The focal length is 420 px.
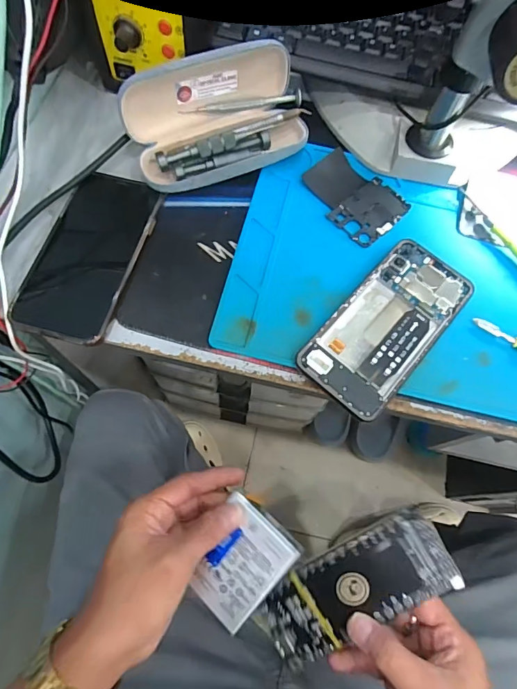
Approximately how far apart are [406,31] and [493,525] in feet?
1.94

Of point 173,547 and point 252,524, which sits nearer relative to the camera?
point 173,547

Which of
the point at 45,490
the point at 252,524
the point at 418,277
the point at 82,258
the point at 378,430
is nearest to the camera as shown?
the point at 252,524

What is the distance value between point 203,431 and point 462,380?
71.9 cm

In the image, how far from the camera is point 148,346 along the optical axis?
0.34 metres

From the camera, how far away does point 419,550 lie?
11.82 inches

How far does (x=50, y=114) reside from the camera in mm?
427

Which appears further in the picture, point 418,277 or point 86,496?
point 86,496

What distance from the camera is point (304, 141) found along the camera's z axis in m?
0.40

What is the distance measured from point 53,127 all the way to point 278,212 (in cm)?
24.9

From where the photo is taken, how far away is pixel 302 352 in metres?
0.33

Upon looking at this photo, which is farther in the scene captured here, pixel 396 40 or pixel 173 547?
pixel 396 40

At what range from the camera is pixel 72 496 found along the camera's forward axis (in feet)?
1.55

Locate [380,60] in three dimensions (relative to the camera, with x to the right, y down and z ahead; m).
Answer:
(0.113, -0.264, 0.392)

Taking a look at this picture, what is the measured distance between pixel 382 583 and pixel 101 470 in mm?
322

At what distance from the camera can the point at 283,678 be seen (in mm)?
380

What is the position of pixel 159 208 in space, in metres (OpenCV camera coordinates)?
(-0.089, -0.122, 0.376)

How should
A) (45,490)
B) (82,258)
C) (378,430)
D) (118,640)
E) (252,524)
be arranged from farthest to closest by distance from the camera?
(378,430), (45,490), (82,258), (252,524), (118,640)

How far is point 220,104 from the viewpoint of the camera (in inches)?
15.73

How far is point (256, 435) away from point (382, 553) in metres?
0.71

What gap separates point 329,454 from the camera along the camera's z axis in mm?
996

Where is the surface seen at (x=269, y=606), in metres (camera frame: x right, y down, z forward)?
(0.008, 0.191, 0.308)

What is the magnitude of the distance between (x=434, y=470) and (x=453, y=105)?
0.86m
